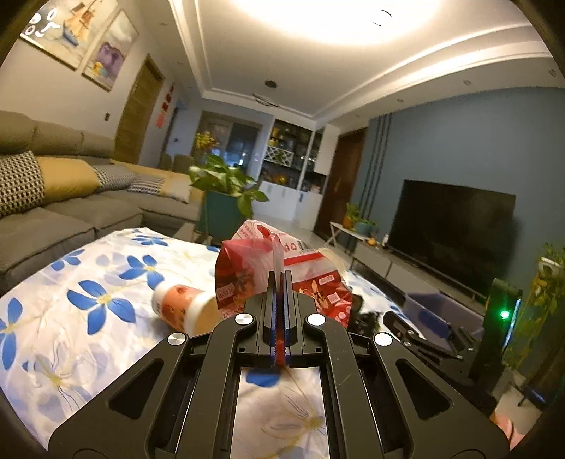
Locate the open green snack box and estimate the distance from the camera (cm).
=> Not found.
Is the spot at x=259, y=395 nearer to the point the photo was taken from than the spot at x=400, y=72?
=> Yes.
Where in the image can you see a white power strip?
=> Can't see any white power strip.
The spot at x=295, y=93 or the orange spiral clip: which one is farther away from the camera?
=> No orange spiral clip in this image.
